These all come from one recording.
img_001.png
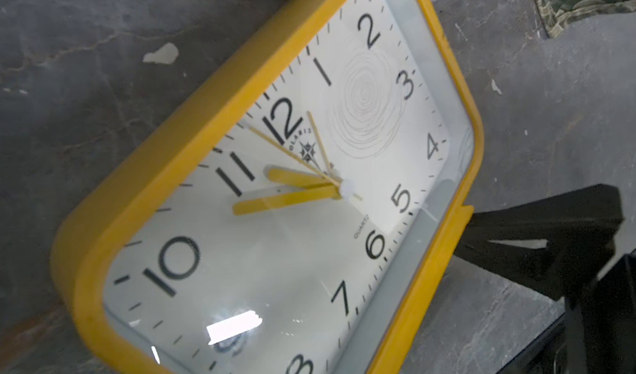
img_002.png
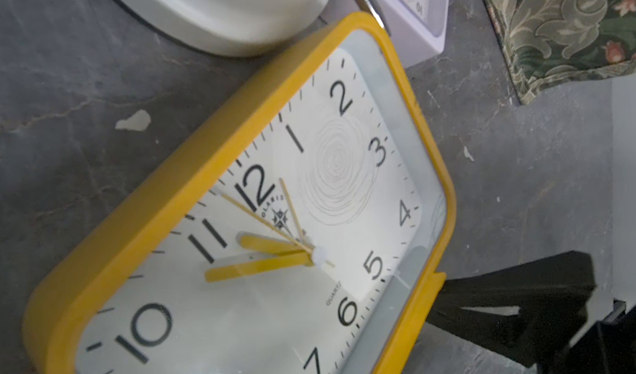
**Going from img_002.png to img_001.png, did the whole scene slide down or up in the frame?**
up

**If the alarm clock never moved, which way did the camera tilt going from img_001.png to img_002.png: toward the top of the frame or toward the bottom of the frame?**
toward the top of the frame

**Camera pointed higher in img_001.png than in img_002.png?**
no

